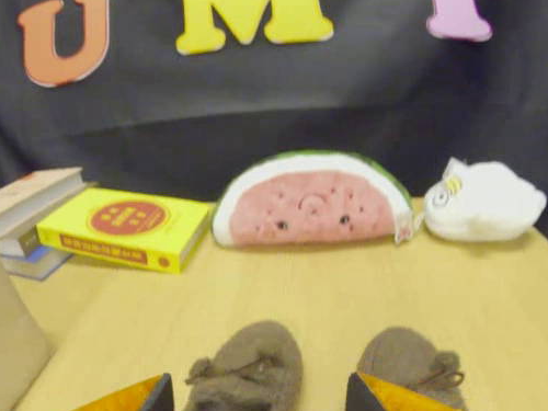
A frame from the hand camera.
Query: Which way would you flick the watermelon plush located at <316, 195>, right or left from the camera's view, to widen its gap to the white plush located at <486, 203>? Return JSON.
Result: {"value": "left"}
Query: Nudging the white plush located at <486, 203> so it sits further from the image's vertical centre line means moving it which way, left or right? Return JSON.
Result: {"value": "right"}
